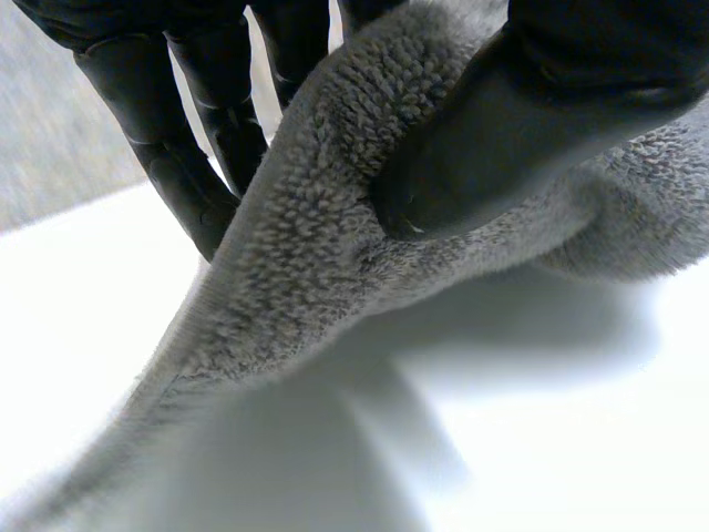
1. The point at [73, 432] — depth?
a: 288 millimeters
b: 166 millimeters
a
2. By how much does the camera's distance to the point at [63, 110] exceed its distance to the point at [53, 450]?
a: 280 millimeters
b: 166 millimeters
a
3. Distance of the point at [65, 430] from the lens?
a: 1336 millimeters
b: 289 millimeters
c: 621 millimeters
b
